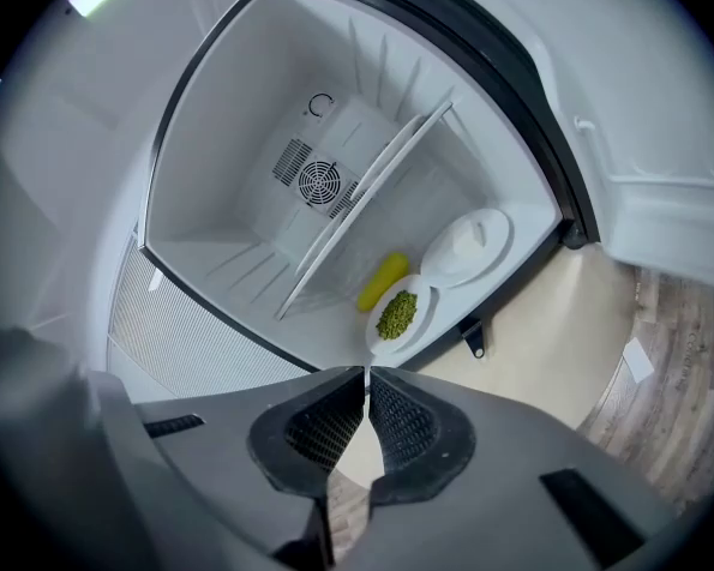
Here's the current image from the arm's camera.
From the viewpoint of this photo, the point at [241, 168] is 276 millimetres away.
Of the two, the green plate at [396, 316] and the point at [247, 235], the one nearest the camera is the green plate at [396, 316].
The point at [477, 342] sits 194 millimetres from the camera.
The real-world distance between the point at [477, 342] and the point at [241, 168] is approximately 477 millimetres.
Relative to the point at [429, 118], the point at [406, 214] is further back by 191 millimetres.
